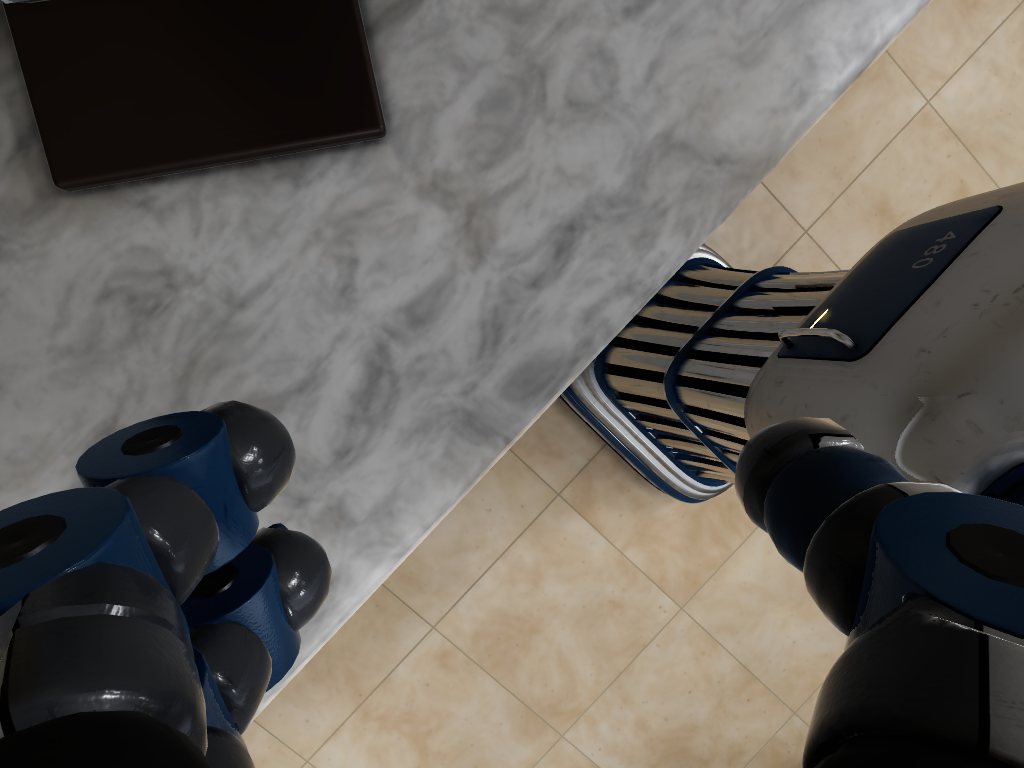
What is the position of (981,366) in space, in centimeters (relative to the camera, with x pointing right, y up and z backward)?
(32.7, 1.2, -38.0)

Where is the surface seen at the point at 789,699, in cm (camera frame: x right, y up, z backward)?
(75.7, -86.0, -148.6)

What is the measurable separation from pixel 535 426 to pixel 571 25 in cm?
103.4

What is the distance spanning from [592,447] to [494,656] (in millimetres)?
589

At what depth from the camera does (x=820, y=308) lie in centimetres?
57.4

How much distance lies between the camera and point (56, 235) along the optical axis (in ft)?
1.16

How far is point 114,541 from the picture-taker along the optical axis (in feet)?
0.21

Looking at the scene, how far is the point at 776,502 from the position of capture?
94 mm

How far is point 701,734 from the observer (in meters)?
1.47

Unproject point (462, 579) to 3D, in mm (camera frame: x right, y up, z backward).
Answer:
(-124, -489, -1362)

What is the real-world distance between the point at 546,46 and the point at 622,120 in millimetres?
72

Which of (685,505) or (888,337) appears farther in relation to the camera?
(685,505)

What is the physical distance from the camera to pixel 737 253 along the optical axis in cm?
136.6

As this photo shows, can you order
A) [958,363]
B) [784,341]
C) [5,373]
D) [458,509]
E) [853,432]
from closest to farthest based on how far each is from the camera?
[5,373]
[958,363]
[853,432]
[784,341]
[458,509]

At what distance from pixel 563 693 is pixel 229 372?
4.467 ft

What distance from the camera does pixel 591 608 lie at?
1.40m

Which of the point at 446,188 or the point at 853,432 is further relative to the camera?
the point at 853,432

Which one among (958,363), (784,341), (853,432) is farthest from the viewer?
(784,341)

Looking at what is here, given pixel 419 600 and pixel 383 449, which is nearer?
pixel 383 449

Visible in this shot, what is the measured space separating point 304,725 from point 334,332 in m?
1.37

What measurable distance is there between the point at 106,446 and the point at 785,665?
1772mm

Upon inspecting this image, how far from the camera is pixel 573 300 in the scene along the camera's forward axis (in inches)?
15.46

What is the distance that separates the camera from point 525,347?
0.39 metres
